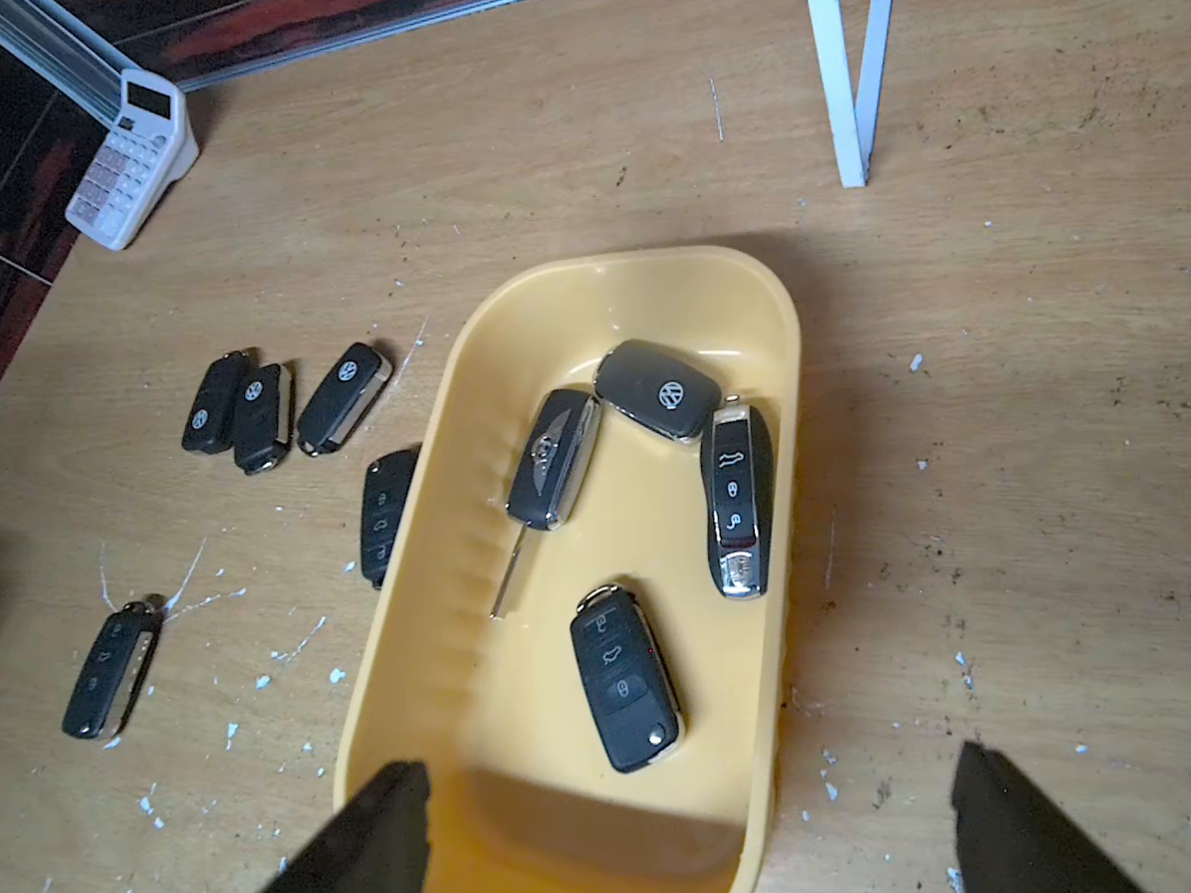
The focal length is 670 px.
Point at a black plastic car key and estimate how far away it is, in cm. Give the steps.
Location: (348, 389)
Edges: (303, 451), (376, 350)
Size in pixels = √((376 - 303)² + (451 - 350)²) = 125 px
True size ≈ 7.2 cm
Depth = focal length × true size / size in pixels = 670 × 7.2 / 125 = 38.6 cm
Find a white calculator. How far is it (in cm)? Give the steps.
Location: (148, 149)
Edges: (105, 246), (171, 83)
Size in pixels = √((171 - 105)² + (246 - 83)²) = 176 px
True size ≈ 14.8 cm
Depth = focal length × true size / size in pixels = 670 × 14.8 / 176 = 56.3 cm
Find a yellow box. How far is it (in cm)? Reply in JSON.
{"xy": [594, 871], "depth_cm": 26.5}
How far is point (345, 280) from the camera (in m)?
0.474
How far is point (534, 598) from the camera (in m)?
0.322
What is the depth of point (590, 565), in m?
0.319
